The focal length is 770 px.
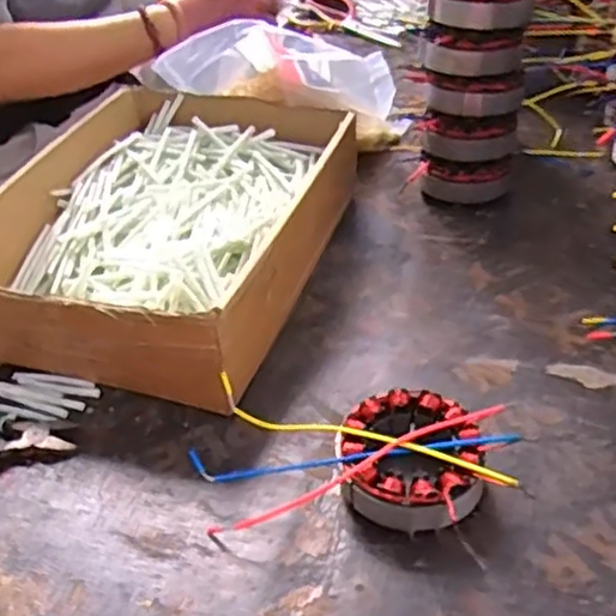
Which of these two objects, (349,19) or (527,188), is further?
(349,19)

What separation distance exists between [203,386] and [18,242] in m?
0.226

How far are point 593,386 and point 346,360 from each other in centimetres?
17.0

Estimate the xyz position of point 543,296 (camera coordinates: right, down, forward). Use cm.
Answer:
(18.4, -0.9, 61.2)

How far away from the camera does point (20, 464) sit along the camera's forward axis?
0.499m

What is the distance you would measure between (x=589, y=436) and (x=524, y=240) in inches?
8.92

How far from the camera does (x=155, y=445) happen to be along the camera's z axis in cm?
50.6

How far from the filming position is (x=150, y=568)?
0.439m

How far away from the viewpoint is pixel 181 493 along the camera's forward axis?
480 mm

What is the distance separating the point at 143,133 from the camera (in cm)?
73.6

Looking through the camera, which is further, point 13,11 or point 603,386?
point 13,11

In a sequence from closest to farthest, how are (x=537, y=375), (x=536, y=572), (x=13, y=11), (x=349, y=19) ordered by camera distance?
(x=536, y=572), (x=537, y=375), (x=13, y=11), (x=349, y=19)

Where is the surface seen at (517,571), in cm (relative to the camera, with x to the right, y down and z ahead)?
(11.4, 14.4, 42.7)

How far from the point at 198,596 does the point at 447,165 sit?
1.462ft

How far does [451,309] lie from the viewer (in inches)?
23.88

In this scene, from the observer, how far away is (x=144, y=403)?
53.7cm

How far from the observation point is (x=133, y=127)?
743 millimetres

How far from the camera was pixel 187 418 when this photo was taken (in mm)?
521

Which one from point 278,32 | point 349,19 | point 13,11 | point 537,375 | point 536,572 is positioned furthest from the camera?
point 349,19

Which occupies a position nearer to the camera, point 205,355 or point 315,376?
point 205,355

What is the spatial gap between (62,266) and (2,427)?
0.494ft

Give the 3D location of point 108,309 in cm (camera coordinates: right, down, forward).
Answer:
(-12.8, 0.1, 48.5)

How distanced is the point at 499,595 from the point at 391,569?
58 millimetres
